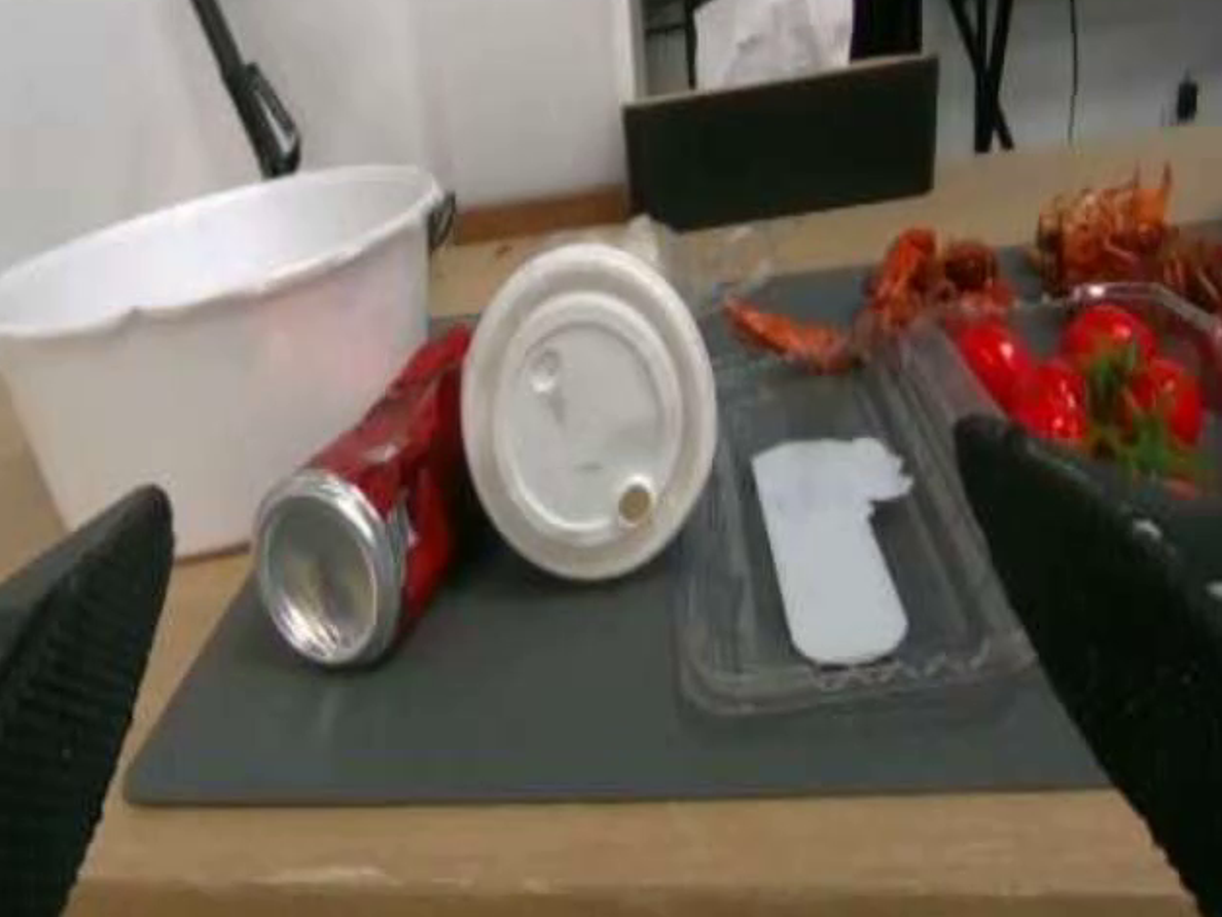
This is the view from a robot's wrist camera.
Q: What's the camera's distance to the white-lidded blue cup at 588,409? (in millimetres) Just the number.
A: 330
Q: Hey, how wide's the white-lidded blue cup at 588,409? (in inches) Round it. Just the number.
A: 3
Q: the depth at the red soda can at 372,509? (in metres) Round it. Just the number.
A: 0.31
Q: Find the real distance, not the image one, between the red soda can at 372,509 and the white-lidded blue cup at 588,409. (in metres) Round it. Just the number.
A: 0.08
